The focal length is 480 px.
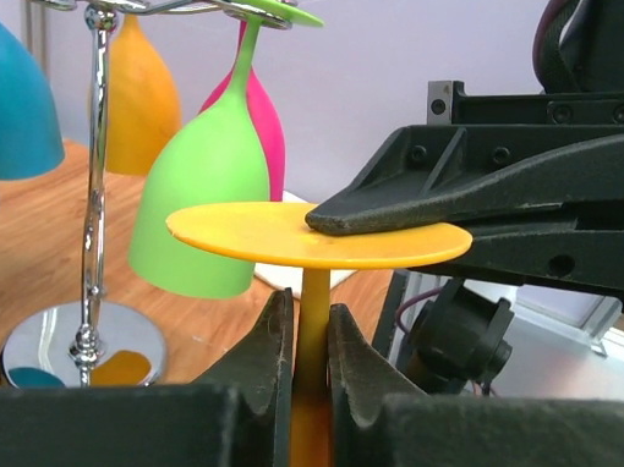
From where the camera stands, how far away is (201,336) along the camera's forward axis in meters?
0.515

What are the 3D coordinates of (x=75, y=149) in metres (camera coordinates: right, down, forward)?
(-0.392, -0.138, 0.795)

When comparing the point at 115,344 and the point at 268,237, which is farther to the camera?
the point at 115,344

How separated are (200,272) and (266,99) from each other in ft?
0.534

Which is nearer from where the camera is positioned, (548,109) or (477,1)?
(548,109)

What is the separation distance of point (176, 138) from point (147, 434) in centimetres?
26.8

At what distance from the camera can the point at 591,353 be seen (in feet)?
2.304

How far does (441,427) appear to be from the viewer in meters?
0.032

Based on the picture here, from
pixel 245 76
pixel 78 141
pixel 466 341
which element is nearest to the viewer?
pixel 245 76

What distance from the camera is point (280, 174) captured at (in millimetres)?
392

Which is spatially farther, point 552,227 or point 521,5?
point 521,5

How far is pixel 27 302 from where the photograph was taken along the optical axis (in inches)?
19.34

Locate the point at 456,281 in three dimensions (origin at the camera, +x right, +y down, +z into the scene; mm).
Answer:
(135, 45, 441)

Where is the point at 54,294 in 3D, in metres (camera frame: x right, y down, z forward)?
(-0.277, 0.065, 0.511)

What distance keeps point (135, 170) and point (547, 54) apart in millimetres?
323

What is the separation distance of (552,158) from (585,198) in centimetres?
1.7

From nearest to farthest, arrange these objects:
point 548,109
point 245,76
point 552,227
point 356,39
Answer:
point 552,227 → point 548,109 → point 245,76 → point 356,39

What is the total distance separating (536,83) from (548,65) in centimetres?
47.5

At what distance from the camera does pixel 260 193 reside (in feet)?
0.949

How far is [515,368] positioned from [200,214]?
61.0 cm

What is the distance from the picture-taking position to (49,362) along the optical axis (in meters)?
0.410

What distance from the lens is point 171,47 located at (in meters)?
0.769

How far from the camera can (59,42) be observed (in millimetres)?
827
